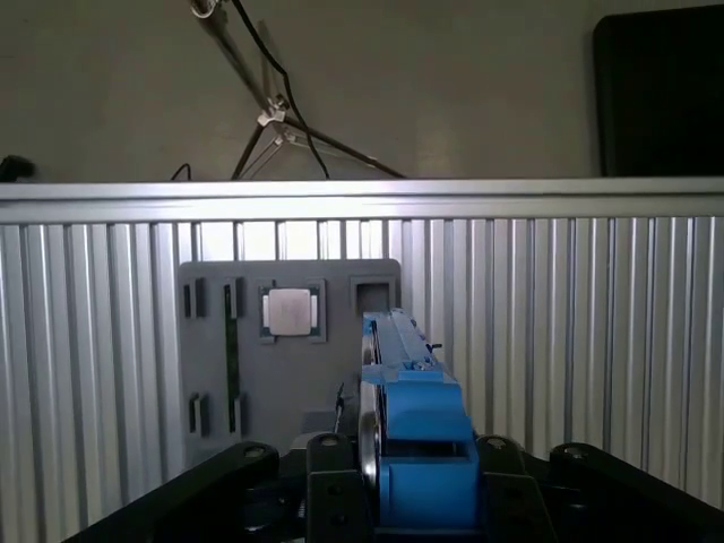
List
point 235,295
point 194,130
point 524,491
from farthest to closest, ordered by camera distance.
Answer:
point 194,130
point 235,295
point 524,491

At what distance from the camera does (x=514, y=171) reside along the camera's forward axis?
121.0cm

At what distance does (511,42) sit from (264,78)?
2.239ft

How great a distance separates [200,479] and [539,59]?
138.2 cm

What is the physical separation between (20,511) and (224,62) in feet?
3.638

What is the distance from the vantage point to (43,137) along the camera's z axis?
1.193 m

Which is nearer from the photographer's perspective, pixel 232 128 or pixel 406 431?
pixel 406 431

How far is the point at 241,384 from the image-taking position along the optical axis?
417 millimetres

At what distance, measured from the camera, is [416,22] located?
1.189 meters

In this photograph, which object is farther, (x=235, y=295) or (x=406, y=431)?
(x=235, y=295)

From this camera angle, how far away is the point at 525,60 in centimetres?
120.4

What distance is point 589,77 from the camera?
121.0 centimetres

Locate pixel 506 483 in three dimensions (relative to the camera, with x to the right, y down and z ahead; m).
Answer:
(0.027, 0.040, 0.083)

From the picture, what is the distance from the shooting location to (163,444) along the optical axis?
0.426 m

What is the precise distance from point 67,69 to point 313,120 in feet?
2.232

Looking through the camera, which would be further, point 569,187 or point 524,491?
point 569,187

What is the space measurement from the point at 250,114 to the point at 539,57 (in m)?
0.804

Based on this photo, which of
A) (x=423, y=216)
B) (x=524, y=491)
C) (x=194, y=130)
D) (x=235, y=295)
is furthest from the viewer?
(x=194, y=130)

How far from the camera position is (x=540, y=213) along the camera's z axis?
1.397ft

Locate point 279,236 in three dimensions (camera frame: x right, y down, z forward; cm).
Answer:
(-7.9, -3.5, 41.9)

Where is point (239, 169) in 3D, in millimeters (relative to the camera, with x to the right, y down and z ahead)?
(-284, -238, 1004)

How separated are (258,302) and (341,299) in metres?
0.076

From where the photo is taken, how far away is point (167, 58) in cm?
118.3
